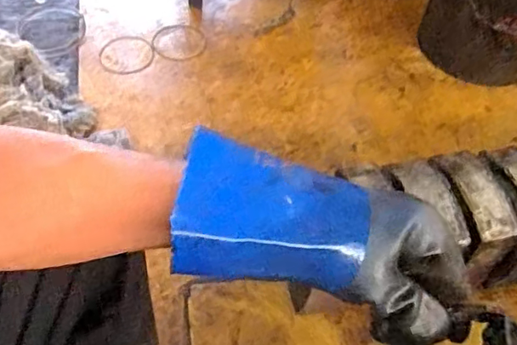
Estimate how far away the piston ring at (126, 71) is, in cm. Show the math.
Opposite edges: (97, 55), (155, 55)
Real size ≈ 13.2 cm
Size in the image = 155 - 97 = 58 px
Focal length ≈ 540 px
Distance = focal length · real size / size in the image = 540 · 13.2 / 58 = 122.9 cm
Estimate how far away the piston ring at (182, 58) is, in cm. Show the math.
Opposite edges: (150, 42), (206, 42)
Real size ≈ 13.1 cm
Size in the image = 206 - 150 = 56 px
Distance = focal length · real size / size in the image = 540 · 13.1 / 56 = 126.3 cm
